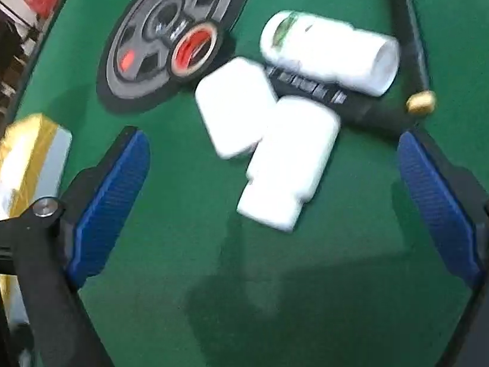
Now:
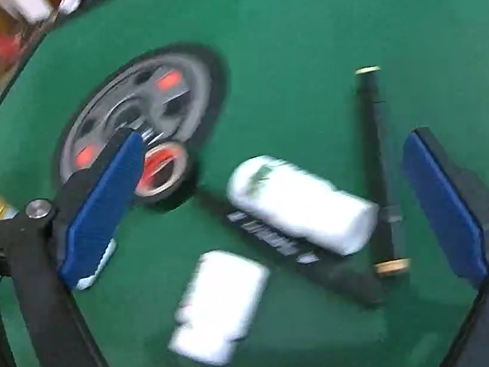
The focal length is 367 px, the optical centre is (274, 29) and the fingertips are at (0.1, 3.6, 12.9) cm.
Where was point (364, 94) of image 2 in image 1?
out of view
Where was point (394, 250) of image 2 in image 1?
[423, 82]
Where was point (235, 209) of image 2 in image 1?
[267, 64]
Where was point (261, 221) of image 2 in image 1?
[291, 72]
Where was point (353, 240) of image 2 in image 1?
[379, 78]
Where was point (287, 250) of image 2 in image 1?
[321, 94]
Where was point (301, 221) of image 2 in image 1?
[327, 69]
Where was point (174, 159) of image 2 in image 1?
[210, 37]
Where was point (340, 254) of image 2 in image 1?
[369, 94]
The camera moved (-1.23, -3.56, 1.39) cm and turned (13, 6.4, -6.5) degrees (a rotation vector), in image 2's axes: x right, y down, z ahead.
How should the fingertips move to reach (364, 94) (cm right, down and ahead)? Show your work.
In image 1: out of view, so can't triangulate
Depth ≈ 24.3 cm
Right of the camera ≈ 6.2 cm
Down from the camera ≈ 4.5 cm
From the fingertips = (right, down, depth) - fingertips = (6.2, 4.5, 24.3) - (0.1, 3.6, 12.9) = (6.1, 0.9, 11.4) cm
Would the fingertips close on that exact spot? no
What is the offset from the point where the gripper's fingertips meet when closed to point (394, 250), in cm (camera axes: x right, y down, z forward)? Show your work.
In image 1: (423, 82)
Lens distortion: too large to triangulate
Depth ≈ 14.4 cm
Right of the camera ≈ 5.7 cm
Down from the camera ≈ 10.5 cm
From the fingertips = (right, down, depth) - fingertips = (5.7, 10.5, 14.4) - (0.1, 3.6, 12.9) = (5.6, 6.9, 1.5) cm
Would the fingertips close on that exact spot? no
